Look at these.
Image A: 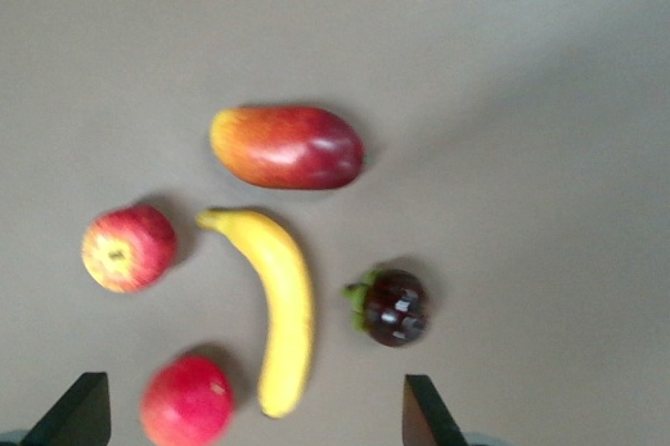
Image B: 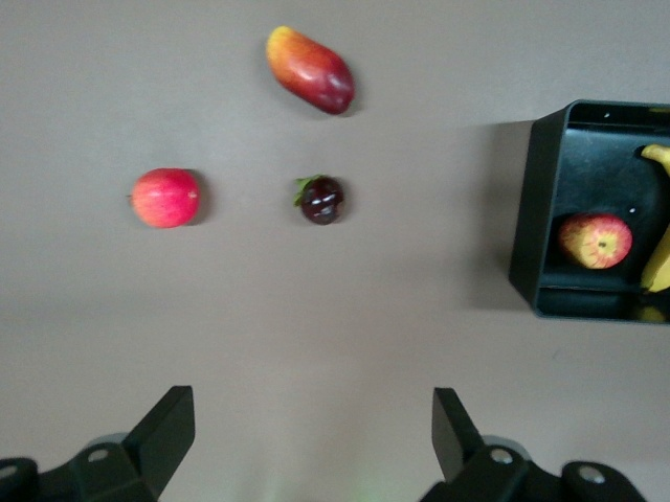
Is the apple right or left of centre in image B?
Right

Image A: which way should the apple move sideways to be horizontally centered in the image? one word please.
Right

